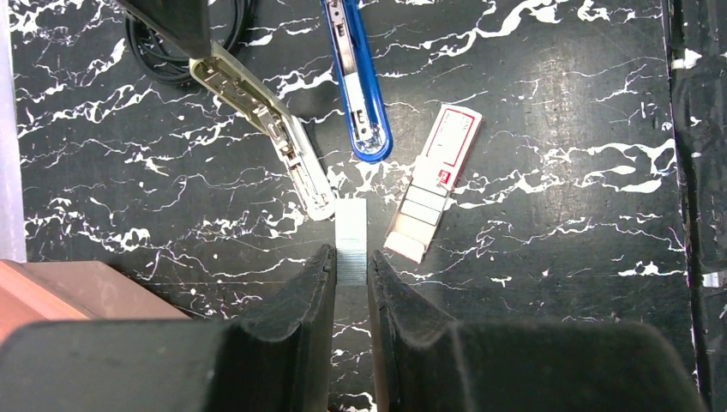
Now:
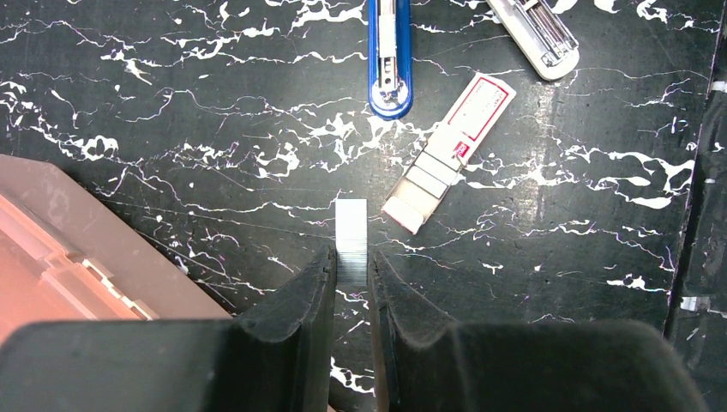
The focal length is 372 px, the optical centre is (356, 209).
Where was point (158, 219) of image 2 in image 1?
[192, 292]
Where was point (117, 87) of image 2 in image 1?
[141, 184]
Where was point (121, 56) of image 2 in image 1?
[140, 157]
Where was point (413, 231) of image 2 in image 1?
[418, 260]
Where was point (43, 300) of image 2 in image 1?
hidden
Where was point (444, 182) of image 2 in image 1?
[436, 209]
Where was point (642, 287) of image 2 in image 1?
[656, 272]
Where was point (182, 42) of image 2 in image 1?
[187, 134]
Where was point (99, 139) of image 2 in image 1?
[133, 231]
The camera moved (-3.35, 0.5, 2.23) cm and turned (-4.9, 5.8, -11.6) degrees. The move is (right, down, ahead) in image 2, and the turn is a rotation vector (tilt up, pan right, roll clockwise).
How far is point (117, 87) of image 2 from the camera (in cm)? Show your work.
Same point in image 1: (141, 184)
Lens distortion: small
With the camera's turn undone = (141, 184) rotated by (4.9, -5.8, 11.6) degrees = (98, 99)
Disparity in x = 98 − 117 = -19 px
Pixels from centre = 98 − 356 = -258 px
Depth = (focal length × move right − pixels from centre × move ahead) / disparity = (372 × (-3.35) − (-258) × 2.23) / (-19) = (-1246.2 − (-575.34)) / (-19) = -670.86 / (-19) = 35.3 cm
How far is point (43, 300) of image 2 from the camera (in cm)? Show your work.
Same point in image 1: hidden, so can't triangulate
Estimated depth ≈ 22.4 cm
